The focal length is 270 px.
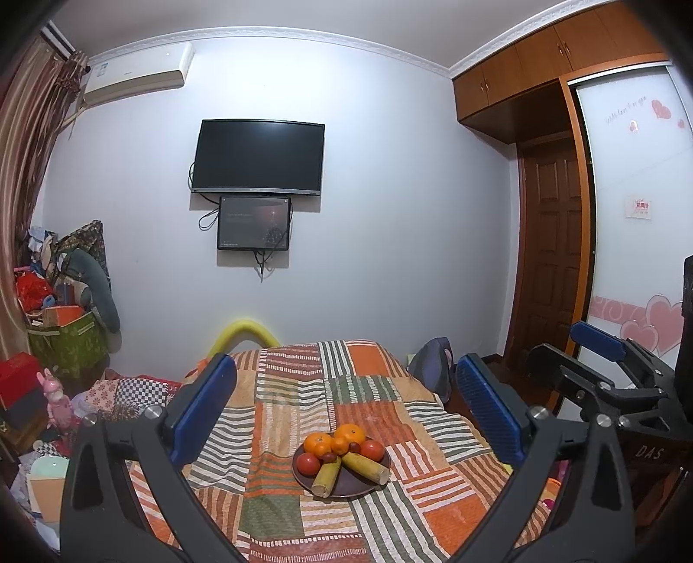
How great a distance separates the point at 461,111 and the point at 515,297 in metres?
1.595

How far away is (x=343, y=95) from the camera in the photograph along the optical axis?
141.5cm

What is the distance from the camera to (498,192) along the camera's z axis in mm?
1898

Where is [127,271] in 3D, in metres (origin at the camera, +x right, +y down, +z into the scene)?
(-1.288, -0.045, 1.167)

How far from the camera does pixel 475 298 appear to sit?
1.956 meters

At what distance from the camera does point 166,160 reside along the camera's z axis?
1.157 metres

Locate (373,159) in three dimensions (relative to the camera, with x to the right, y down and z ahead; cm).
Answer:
(16.1, -75.0, 153.9)

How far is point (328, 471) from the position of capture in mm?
375

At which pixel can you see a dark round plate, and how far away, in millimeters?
(347, 490), 365 millimeters

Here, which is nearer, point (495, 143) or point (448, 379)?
point (448, 379)

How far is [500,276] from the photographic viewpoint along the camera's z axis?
202.7cm

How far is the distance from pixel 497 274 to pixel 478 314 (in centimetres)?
38.0

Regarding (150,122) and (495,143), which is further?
(495,143)

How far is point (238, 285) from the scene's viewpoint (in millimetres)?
1405

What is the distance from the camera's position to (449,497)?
32.6 centimetres

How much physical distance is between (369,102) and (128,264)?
180.9 centimetres

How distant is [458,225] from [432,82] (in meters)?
1.167
